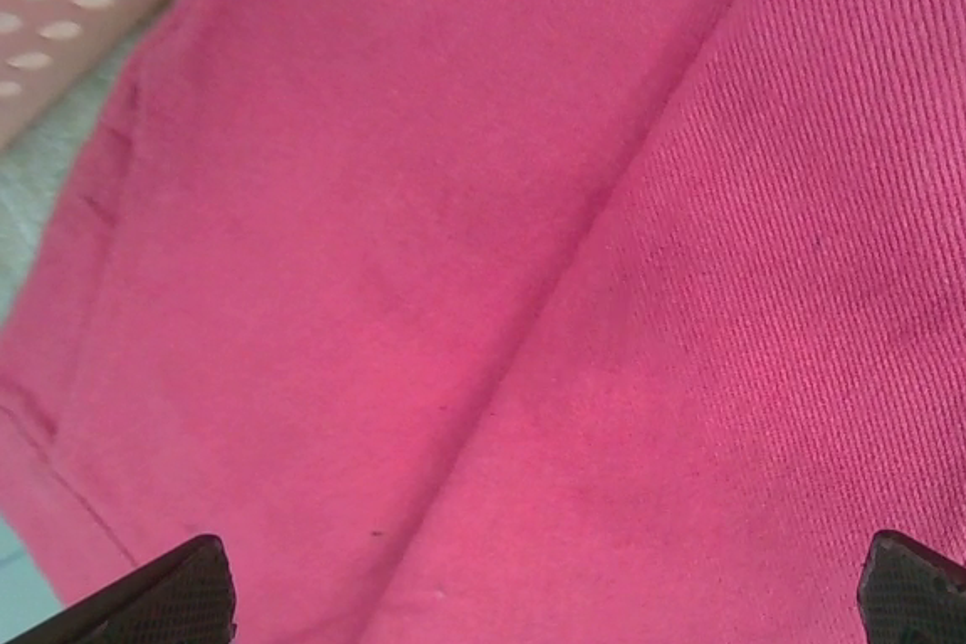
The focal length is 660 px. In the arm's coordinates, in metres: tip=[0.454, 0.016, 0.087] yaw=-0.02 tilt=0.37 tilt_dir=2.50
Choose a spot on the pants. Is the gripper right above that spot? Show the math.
Pants: pixel (555, 306)
Where the gripper would land: (637, 403)
Gap right in the image: about -0.021 m
Gap up in the image: about 0.023 m
Image right, in the arm's axes = (cos(yaw), sin(yaw)) = (cos(-0.02), sin(-0.02)) = (1.000, -0.020)
Image up, in the arm's axes = (-sin(yaw), cos(yaw)) = (0.020, 1.000)
Move = gap right * image right + gap up * image up = -0.021 * (1.000, -0.020) + 0.023 * (0.020, 1.000) = (-0.021, 0.023) m
Goal = tip + move = (0.454, 0.016) + (-0.021, 0.023) = (0.433, 0.039) m
Length of the move = sqrt((-0.021)^2 + 0.023^2) = 0.031 m
Lined up (within 0.02 m)? 0.031 >= 0.02, so no
